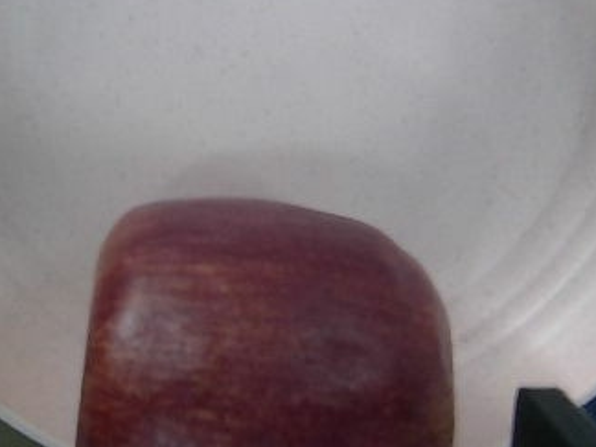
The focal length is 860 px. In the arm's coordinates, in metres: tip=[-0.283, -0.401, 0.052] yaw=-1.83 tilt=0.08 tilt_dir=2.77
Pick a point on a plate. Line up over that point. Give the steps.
Plate: pixel (436, 8)
Spot straight below the gripper: (250, 416)
Offset right in the image ≈ 0.043 m
Offset up in the image ≈ 0.070 m
Image right, in the arm's axes = (cos(yaw), sin(yaw)) = (cos(-1.83), sin(-1.83)) = (-0.256, -0.967)
Image up, in the arm's axes = (-sin(yaw), cos(yaw)) = (0.967, -0.256)
Move = offset right × image right + offset up × image up = 0.043 × (-0.256, -0.967) + 0.070 × (0.967, -0.256) = (0.057, -0.060) m
Goal = tip + move = (-0.283, -0.401) + (0.057, -0.060) = (-0.226, -0.461) m
Distance to move = √(0.057² + (-0.060)²) = 0.083 m
Lined up to begin with (within 0.02 m)? 0.083 ≥ 0.02, so no
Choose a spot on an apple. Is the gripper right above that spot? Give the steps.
Apple: pixel (269, 405)
Spot straight below the gripper: (250, 416)
Offset right in the image ≈ 0.003 m
Offset up in the image ≈ 0.013 m
Image right, in the arm's axes = (cos(yaw), sin(yaw)) = (cos(-1.83), sin(-1.83)) = (-0.256, -0.967)
Image up, in the arm's axes = (-sin(yaw), cos(yaw)) = (0.967, -0.256)
Move = offset right × image right + offset up × image up = 0.003 × (-0.256, -0.967) + 0.013 × (0.967, -0.256) = (0.012, -0.006) m
Goal = tip + move = (-0.283, -0.401) + (0.012, -0.006) = (-0.271, -0.407) m
Distance to move = √(0.012² + (-0.006)²) = 0.013 m
Lined up (within 0.02 m)? 0.013 < 0.02, so yes
